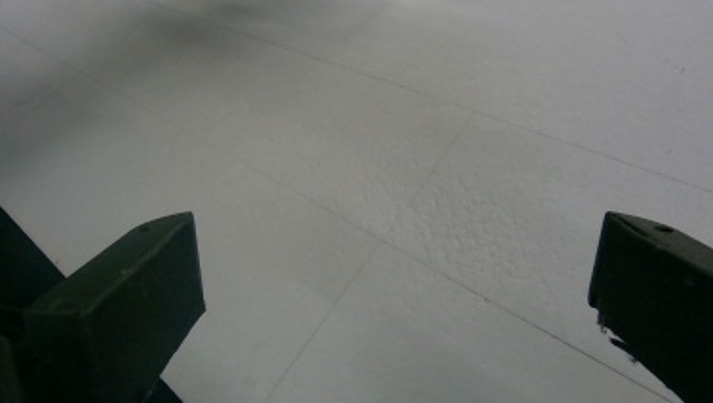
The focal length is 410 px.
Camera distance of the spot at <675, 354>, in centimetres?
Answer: 7.3 cm
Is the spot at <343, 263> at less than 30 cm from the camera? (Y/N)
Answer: Y
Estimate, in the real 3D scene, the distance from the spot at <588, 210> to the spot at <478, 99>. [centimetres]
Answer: 8.6 cm
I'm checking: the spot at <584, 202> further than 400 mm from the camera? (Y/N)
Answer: N
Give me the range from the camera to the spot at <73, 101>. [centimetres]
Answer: 31.9 cm
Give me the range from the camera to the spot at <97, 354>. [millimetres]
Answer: 59 mm
